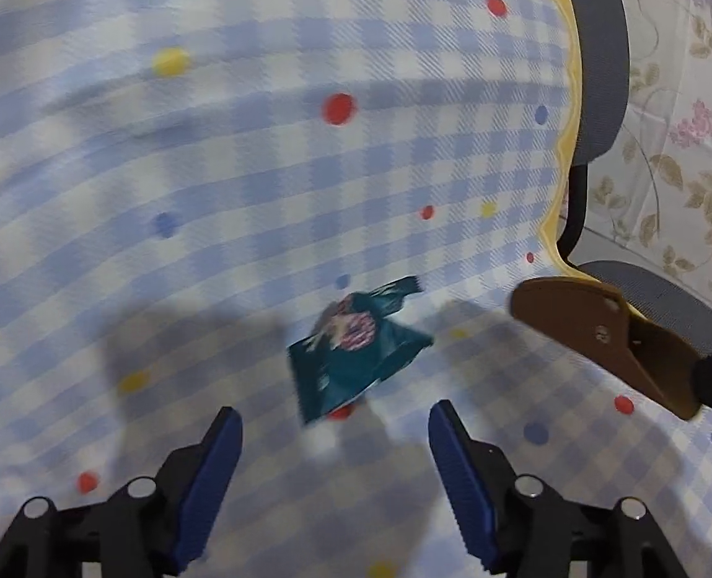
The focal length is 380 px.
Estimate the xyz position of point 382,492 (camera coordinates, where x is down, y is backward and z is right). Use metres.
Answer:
(0.084, -0.142, 0.012)

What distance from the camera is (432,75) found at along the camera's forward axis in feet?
0.56

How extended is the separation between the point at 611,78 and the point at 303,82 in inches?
11.33

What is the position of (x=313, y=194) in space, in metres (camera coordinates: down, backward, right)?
(-0.045, -0.175, -0.019)

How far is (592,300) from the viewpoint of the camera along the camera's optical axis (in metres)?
0.13

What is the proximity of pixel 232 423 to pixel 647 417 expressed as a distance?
231 millimetres

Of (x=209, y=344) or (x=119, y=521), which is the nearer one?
(x=119, y=521)

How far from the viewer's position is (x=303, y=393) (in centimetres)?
18.6

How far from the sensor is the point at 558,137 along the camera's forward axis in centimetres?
24.3

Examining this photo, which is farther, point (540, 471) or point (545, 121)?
point (545, 121)

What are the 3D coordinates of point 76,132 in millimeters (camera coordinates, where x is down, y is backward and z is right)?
(-58, -101, -97)

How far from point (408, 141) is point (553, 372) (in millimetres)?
156

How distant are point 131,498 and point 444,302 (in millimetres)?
224

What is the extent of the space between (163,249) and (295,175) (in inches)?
2.61

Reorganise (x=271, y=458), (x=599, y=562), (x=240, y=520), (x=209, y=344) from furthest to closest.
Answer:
(x=209, y=344) → (x=271, y=458) → (x=240, y=520) → (x=599, y=562)

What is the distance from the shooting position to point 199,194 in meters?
0.14

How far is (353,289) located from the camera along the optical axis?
22.5 centimetres

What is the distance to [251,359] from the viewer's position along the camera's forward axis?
203mm

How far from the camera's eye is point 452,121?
19.3 cm

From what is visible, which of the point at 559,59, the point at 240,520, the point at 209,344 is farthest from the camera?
the point at 559,59

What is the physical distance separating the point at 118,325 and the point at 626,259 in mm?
560

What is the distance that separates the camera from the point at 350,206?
0.19 meters

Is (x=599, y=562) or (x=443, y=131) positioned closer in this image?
(x=599, y=562)
